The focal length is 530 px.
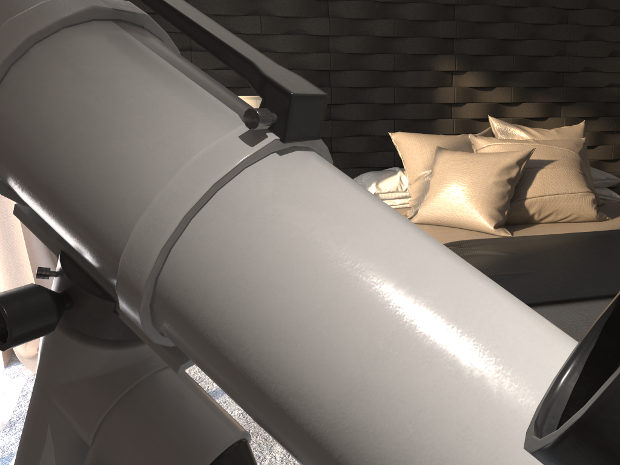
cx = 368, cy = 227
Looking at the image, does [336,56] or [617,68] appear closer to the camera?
[336,56]

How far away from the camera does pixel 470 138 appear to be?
9.32ft

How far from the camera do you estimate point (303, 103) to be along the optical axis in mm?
196

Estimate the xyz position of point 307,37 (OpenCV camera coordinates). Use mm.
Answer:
(-357, -1118, 3145)

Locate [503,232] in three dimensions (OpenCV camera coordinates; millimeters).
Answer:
(602, 25, 2378)

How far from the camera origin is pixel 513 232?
8.07ft

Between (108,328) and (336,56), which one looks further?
(336,56)

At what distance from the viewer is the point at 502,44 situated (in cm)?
344

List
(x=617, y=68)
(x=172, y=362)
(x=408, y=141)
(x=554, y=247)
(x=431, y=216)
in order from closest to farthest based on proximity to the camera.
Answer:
1. (x=172, y=362)
2. (x=554, y=247)
3. (x=431, y=216)
4. (x=408, y=141)
5. (x=617, y=68)

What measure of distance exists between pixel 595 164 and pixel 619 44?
82 cm

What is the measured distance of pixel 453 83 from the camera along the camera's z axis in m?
3.44

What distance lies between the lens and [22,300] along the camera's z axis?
22 cm

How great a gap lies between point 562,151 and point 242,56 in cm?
271

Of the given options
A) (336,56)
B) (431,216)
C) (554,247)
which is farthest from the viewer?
(336,56)

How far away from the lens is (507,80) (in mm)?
3516

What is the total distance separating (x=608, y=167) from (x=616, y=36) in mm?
894

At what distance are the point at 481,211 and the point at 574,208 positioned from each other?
52cm

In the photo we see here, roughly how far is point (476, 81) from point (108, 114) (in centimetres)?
345

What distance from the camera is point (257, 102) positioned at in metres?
2.52

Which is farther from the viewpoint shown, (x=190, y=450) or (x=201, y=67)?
(x=201, y=67)

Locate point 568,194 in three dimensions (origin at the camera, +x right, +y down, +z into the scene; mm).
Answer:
(961, -156, 2555)

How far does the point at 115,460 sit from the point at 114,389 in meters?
0.03

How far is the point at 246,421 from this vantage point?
2076 mm
